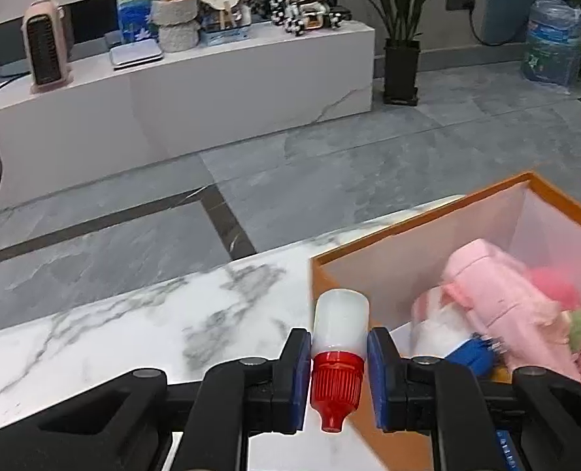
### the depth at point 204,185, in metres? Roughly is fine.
1.34 metres, roughly.

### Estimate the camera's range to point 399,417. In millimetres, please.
Depth: 99 millimetres.

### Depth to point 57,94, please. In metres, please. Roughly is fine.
About 1.19 metres from the camera.

